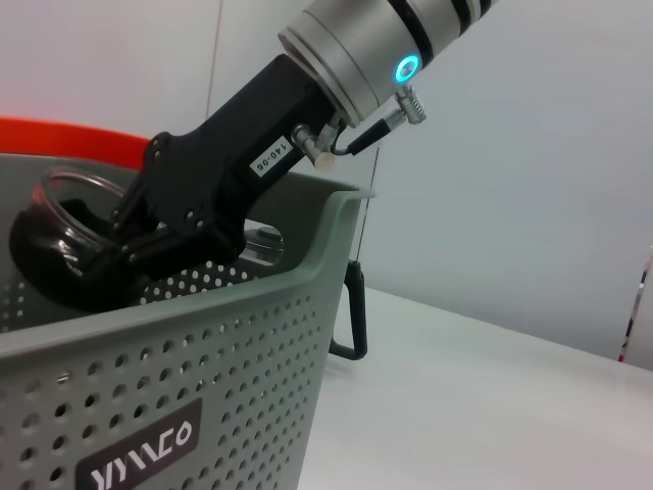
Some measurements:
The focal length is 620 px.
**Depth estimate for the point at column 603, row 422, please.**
57.9 cm

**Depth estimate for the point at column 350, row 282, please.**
55.5 cm

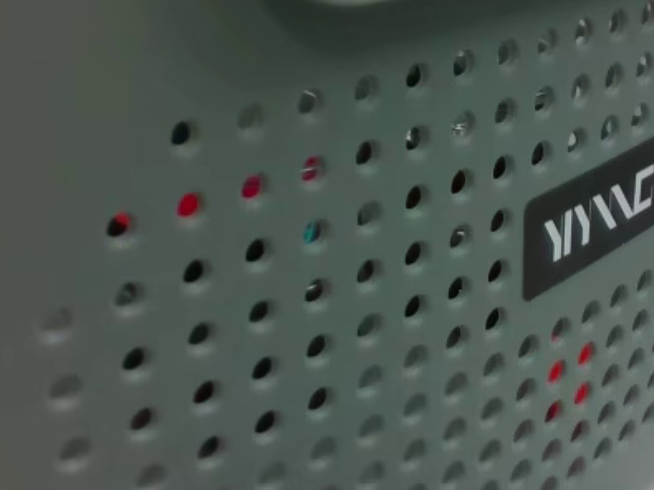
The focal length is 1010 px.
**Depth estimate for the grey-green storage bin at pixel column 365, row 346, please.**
16.8 cm

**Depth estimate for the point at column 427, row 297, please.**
17.3 cm

